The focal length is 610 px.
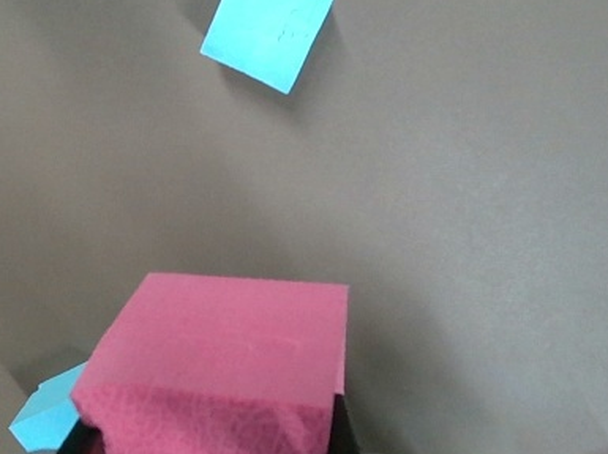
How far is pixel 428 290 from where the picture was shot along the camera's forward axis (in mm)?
471

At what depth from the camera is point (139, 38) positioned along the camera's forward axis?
16.13 inches

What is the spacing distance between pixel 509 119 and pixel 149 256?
0.28m

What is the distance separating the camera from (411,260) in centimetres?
46.3

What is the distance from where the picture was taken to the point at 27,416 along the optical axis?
1.457 feet

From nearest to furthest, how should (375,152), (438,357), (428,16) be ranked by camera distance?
(428,16) < (375,152) < (438,357)

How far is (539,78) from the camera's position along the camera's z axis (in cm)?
42.0

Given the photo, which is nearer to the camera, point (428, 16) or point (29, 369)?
point (428, 16)

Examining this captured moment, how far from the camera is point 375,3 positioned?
15.90 inches

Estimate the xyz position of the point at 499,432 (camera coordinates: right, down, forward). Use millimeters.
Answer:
(158, 167, 513)

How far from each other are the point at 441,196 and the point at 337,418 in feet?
1.06

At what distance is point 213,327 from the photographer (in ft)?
0.48

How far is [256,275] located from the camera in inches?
18.39

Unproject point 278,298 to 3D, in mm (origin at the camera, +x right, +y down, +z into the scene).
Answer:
(-7, 19, 162)

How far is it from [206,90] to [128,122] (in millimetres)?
61

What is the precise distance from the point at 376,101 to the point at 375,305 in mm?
155

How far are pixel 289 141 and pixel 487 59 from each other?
143mm

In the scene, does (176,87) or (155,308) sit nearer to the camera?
(155,308)

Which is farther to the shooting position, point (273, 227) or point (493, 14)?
point (273, 227)

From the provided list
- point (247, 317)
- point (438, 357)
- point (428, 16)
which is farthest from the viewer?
point (438, 357)

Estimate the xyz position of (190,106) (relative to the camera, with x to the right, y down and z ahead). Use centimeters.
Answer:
(-8.0, -8.5, 42.5)

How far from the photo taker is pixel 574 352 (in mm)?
489
